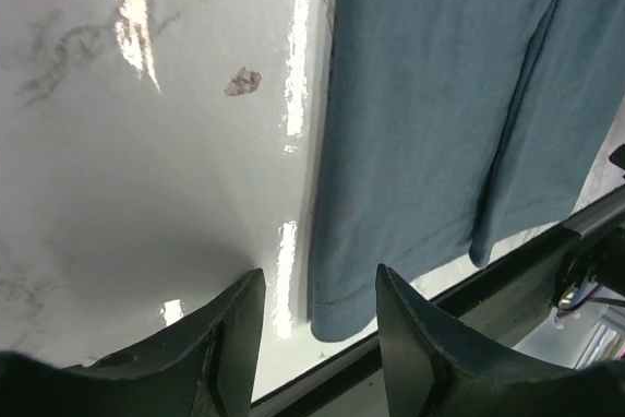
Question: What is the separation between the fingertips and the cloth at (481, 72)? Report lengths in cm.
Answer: 11.1 cm

